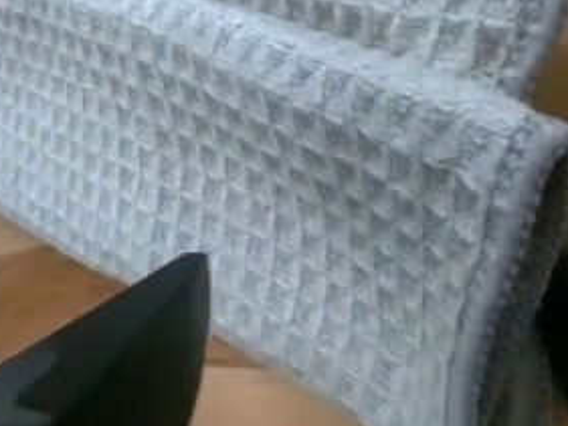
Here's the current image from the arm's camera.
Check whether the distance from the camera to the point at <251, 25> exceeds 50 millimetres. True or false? true
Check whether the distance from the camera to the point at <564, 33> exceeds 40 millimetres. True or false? true
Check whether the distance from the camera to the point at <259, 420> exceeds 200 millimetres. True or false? false
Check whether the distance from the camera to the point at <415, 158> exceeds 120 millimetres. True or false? false
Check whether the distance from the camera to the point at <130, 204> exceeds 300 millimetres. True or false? false
